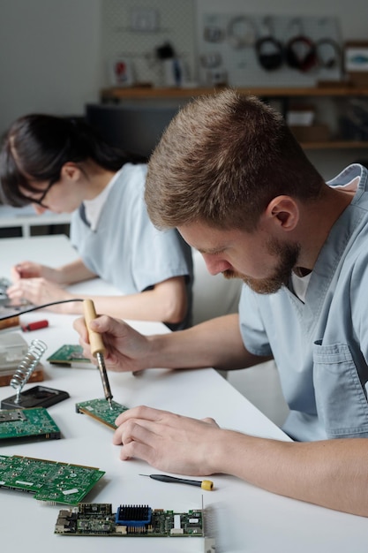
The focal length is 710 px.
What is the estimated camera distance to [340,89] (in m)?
4.96

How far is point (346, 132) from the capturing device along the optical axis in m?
5.22

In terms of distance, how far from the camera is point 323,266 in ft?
3.76

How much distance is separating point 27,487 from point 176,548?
230 mm

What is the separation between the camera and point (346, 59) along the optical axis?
523cm

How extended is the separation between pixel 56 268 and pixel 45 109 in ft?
9.14

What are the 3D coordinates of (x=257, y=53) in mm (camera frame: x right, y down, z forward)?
(518, -1576, 5027)

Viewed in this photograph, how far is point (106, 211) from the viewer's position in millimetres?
2094

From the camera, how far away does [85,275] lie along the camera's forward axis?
7.14 ft

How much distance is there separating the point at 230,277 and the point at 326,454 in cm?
34

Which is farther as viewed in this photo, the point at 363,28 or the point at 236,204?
the point at 363,28

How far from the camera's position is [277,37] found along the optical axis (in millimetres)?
5062

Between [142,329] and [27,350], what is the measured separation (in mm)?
340

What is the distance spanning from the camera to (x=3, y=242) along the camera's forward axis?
2.62m

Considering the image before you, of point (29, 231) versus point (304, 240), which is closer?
point (304, 240)

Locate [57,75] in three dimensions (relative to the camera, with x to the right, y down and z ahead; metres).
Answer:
(-0.83, -1.32, 4.68)

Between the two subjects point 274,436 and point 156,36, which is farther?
point 156,36

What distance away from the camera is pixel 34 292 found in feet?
6.24

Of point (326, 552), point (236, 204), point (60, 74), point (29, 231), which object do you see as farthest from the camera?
point (60, 74)

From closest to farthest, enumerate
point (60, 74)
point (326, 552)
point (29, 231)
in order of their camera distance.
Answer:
point (326, 552) < point (29, 231) < point (60, 74)

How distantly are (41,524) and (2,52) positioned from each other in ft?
13.6

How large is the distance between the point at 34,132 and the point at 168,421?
3.58ft

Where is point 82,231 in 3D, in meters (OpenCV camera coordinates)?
(-0.32, -0.14, 2.26)
